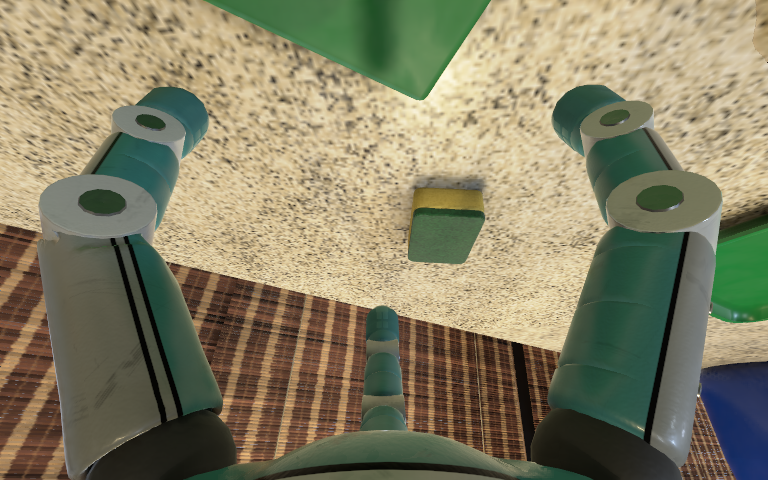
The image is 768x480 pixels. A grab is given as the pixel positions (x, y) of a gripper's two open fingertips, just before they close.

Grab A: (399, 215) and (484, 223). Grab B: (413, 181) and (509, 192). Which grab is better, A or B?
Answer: A

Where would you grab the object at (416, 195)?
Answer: [[399, 218], [486, 217]]

